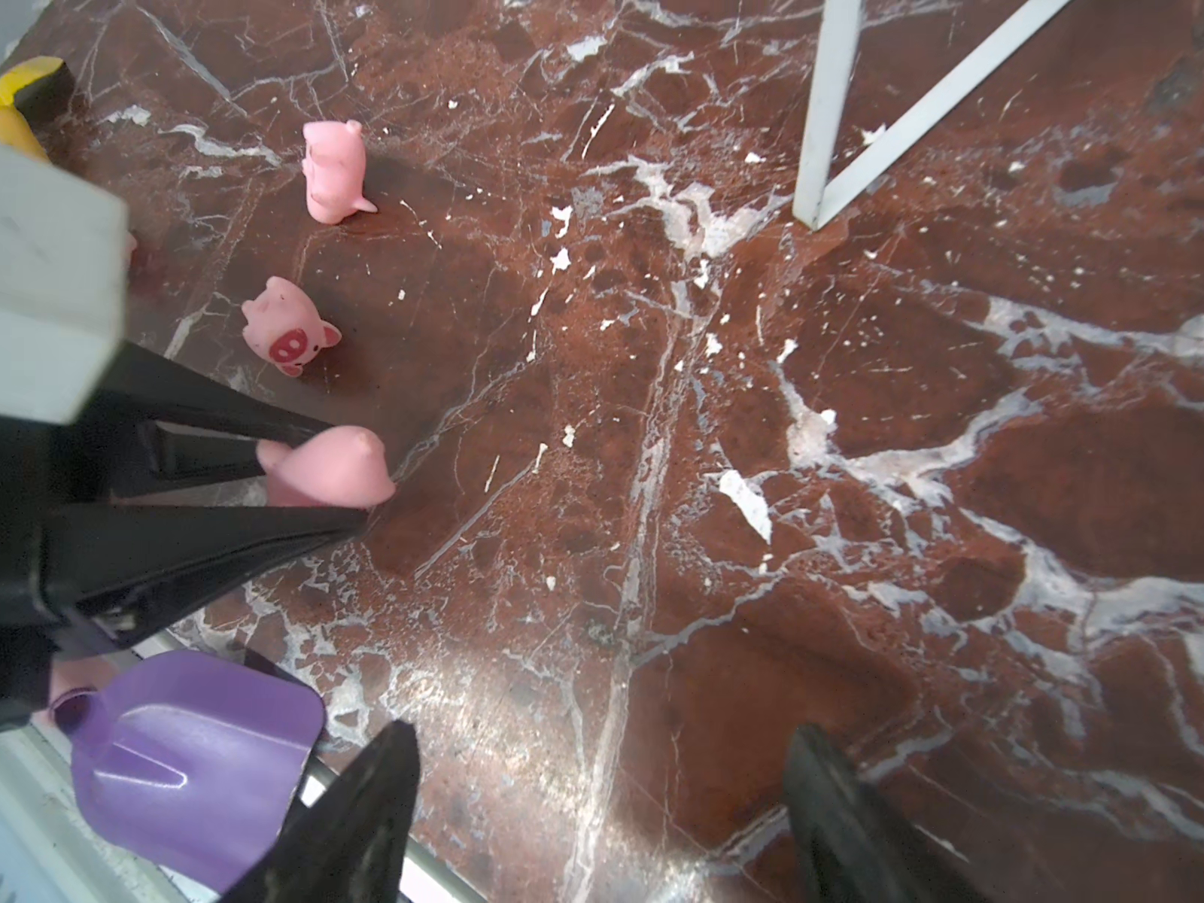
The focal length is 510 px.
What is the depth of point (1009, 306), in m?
0.183
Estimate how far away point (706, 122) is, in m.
0.239
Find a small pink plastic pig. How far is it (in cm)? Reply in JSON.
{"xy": [284, 330], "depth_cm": 22.7}
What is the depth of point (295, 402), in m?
0.252
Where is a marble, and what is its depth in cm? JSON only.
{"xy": [907, 478], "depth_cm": 17.5}
